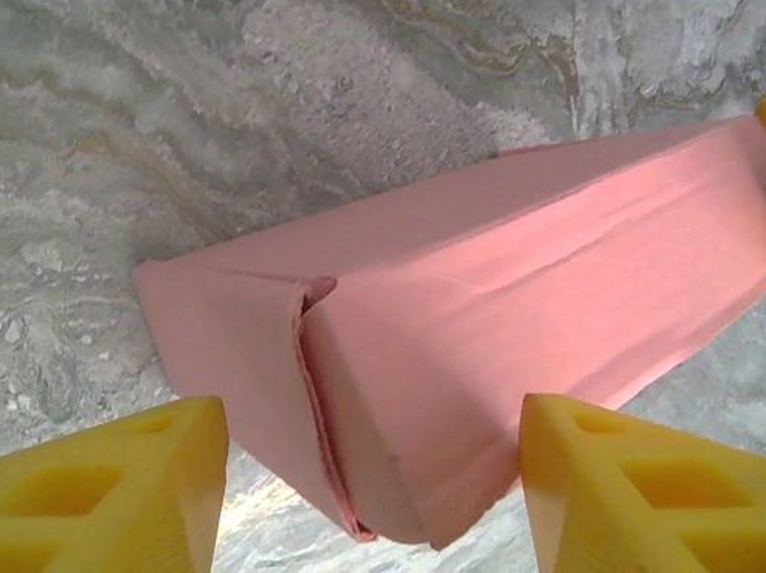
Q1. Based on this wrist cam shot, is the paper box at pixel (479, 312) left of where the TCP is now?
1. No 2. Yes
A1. 1. No

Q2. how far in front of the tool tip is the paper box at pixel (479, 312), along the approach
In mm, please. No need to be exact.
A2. 18 mm

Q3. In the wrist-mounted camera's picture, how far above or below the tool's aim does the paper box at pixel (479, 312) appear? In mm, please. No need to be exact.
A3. up: 10 mm

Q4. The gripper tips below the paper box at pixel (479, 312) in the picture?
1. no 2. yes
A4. 2. yes

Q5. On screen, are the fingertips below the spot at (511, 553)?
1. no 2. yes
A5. 1. no

